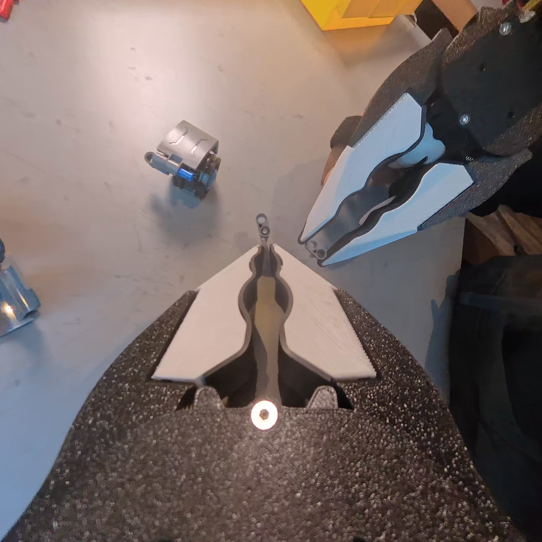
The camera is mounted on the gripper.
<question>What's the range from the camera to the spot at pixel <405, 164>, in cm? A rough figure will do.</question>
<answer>16</answer>
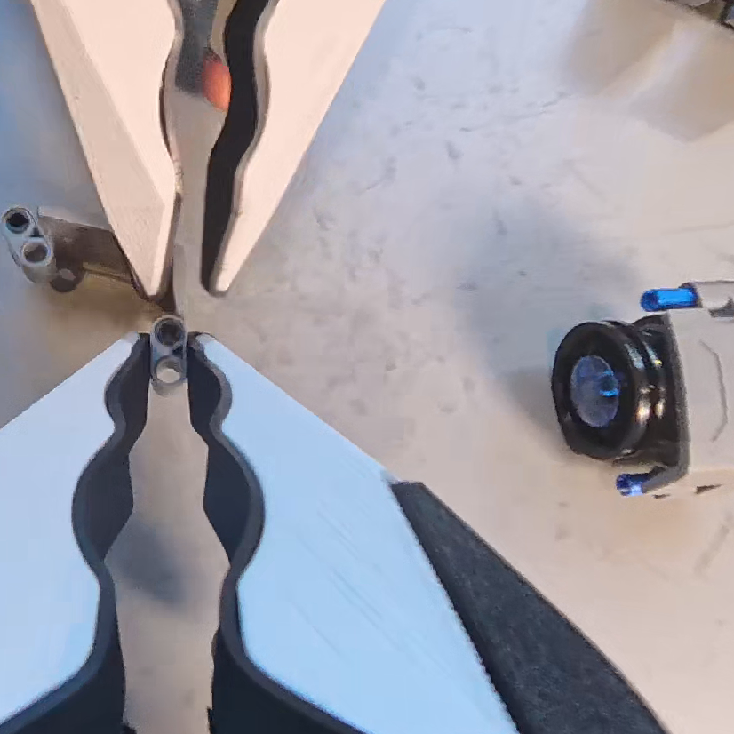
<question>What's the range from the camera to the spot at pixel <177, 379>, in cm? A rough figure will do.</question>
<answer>16</answer>
